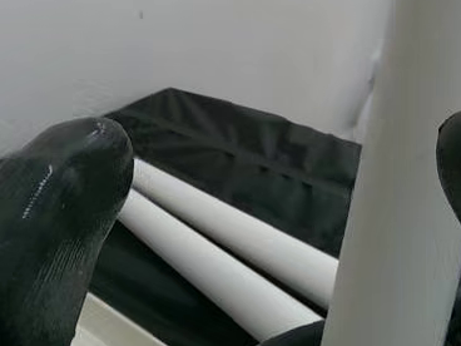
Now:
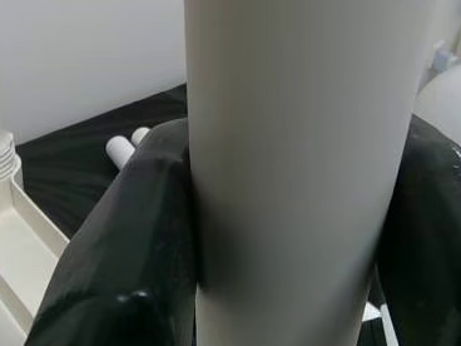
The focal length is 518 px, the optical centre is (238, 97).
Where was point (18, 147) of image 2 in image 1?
out of view
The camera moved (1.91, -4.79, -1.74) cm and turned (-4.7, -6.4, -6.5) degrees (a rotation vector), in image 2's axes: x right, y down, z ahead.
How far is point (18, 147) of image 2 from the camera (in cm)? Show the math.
In image 1: out of view, so can't triangulate
Depth ≈ 53.8 cm
